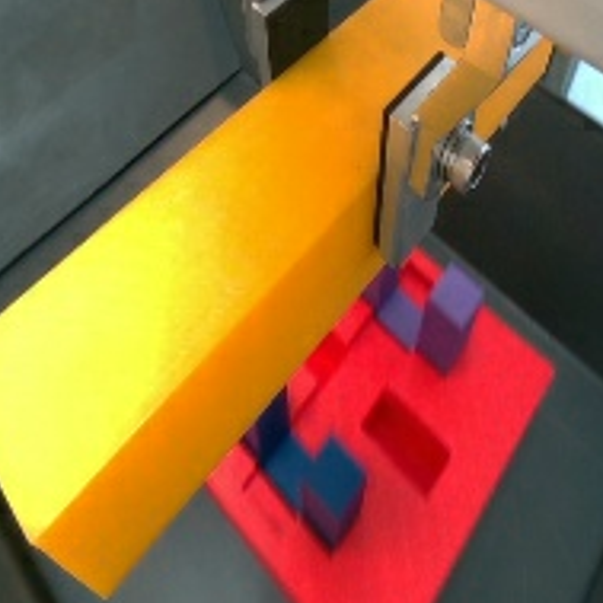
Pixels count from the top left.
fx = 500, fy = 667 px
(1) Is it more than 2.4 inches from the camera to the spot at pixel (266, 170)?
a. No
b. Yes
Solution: b
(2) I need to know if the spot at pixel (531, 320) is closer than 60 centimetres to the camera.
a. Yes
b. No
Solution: a
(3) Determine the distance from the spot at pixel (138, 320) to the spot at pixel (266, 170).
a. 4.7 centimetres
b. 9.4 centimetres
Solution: a
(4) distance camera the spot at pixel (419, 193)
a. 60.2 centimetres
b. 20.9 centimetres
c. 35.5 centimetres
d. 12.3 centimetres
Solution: d
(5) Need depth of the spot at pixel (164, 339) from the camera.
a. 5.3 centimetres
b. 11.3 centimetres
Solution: b
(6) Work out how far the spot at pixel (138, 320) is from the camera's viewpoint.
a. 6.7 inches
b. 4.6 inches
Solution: b
